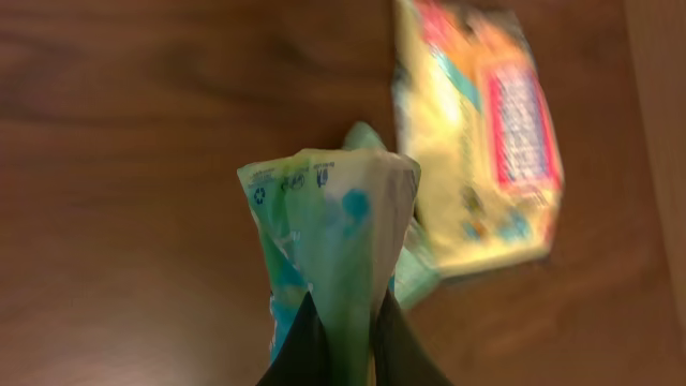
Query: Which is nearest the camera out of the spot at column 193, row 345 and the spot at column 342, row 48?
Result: the spot at column 193, row 345
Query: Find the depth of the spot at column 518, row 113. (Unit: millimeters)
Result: 241 millimeters
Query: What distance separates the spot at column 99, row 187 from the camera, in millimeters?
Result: 212 millimeters
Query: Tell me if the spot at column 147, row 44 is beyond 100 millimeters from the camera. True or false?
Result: true
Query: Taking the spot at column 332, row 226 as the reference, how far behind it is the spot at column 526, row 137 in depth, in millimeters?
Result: 160 millimeters
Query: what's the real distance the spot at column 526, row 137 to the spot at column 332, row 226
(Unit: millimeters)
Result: 213 millimeters
